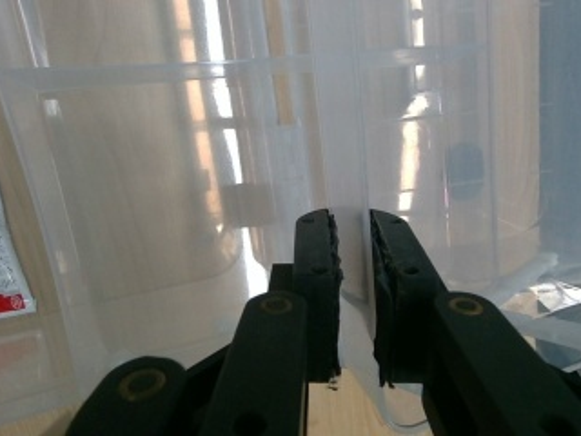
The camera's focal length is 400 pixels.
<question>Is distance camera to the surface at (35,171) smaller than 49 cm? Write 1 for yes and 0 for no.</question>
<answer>1</answer>
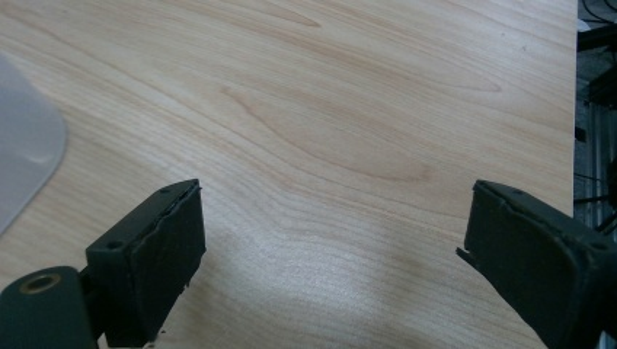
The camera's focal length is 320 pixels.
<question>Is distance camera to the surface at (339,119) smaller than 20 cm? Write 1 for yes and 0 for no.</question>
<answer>1</answer>
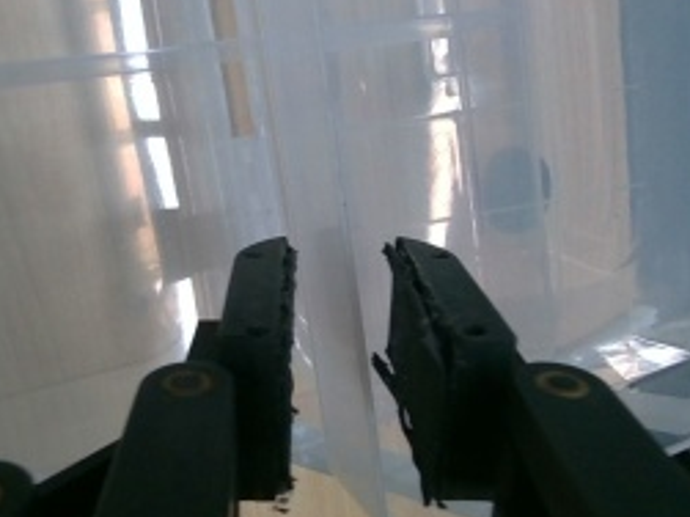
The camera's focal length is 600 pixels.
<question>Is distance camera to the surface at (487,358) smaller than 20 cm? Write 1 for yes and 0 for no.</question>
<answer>1</answer>
